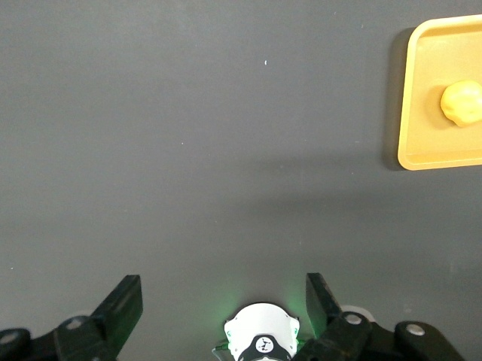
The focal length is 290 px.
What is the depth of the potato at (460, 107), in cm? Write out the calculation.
True span ≈ 8.0 cm
Endpoints: (460, 80), (460, 126)
Apparent span = 126 - 80 = 46 px
Distance from the camera = focal length × true span / apparent span = 290 × 8.0 / 46 = 50.4 cm
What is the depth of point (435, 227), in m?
0.637
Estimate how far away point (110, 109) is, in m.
0.550
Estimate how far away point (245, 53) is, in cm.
51.8
